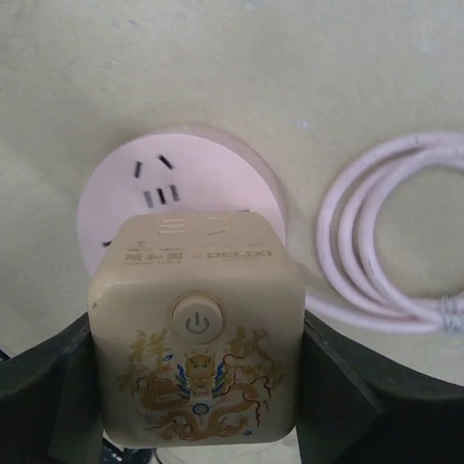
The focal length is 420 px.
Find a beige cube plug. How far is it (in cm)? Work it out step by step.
Position in the image: (196, 285)
Opposite edges: (92, 333), (302, 324)
Size in pixels = √((302 - 92)² + (333 - 324)²) = 210 px
Physical size ≈ 5.3 cm
Distance from the camera = focal length · physical size / size in pixels = 420 · 5.3 / 210 = 10.6 cm
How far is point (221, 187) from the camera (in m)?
0.18
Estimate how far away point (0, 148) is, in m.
0.23
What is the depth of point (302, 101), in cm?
19.2
